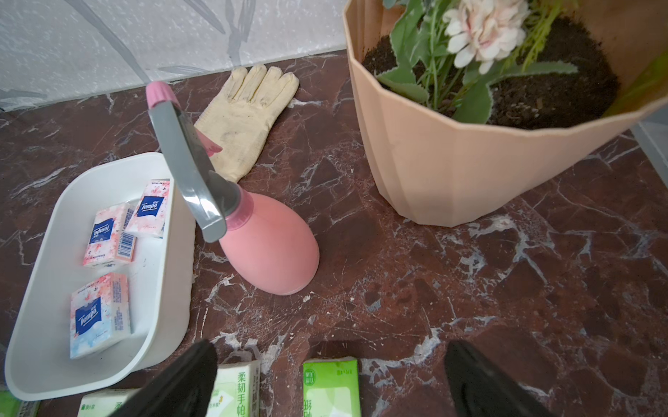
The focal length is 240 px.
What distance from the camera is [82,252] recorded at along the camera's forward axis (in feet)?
1.039

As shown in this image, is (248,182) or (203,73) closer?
(248,182)

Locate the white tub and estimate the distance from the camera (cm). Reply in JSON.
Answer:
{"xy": [172, 254], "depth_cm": 26.8}

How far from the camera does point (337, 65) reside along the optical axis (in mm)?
425

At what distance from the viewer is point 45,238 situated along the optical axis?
0.937 feet

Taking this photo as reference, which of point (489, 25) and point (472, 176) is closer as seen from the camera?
point (489, 25)

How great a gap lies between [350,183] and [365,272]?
11.3 cm

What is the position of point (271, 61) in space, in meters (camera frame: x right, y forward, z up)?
(-0.118, 0.459, 0.259)

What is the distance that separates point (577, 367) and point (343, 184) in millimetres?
289

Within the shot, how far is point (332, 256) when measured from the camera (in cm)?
29.5

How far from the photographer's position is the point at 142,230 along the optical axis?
0.309m

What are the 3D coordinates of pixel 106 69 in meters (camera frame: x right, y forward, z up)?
(-0.466, 0.490, 0.265)

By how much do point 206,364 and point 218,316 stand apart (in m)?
0.230

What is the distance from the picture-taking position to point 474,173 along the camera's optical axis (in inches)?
5.99

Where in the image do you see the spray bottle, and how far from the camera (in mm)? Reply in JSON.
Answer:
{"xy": [269, 251], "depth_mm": 198}

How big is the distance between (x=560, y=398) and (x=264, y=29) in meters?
0.605

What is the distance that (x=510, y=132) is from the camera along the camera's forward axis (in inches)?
4.58

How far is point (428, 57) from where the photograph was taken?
0.163m

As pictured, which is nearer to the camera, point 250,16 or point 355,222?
point 355,222
